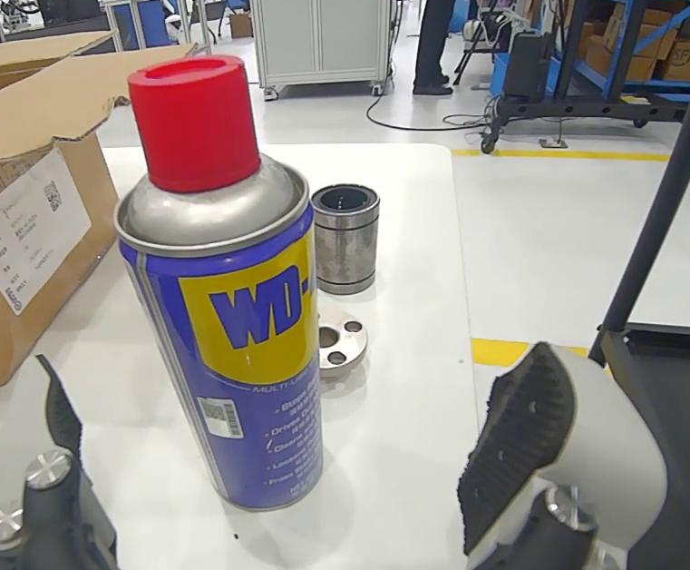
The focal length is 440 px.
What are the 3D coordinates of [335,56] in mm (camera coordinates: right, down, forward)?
(-96, -1650, 3343)

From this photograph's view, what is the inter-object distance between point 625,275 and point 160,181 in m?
0.606

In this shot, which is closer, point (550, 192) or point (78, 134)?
point (78, 134)

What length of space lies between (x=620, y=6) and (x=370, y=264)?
10.641 ft

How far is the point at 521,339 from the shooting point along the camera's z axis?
4.032 ft

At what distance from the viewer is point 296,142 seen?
8.766ft

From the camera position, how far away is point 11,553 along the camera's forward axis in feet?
0.208

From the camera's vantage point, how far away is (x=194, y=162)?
0.117 meters

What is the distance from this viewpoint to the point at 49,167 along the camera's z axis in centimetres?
32.7

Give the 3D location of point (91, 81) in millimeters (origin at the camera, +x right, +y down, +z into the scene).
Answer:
(-167, -134, 276)

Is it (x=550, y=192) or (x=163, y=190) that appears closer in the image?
(x=163, y=190)

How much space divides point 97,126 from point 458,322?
0.258m

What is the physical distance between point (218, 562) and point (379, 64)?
3.595 m

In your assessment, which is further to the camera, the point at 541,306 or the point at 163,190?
the point at 541,306

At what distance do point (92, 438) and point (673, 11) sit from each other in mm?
3473

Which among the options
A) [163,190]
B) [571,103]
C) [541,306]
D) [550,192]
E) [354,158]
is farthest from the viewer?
[571,103]

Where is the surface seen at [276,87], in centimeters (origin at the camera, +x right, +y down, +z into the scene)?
(-58.3, -158.8, 364.4)

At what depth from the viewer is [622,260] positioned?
1547 mm

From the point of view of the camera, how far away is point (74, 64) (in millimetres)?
334

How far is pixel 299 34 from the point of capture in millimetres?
3286

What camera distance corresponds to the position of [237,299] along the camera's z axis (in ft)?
0.418

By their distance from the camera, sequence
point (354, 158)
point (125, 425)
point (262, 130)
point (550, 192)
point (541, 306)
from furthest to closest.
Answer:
point (262, 130)
point (550, 192)
point (541, 306)
point (354, 158)
point (125, 425)

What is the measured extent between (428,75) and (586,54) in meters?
0.979
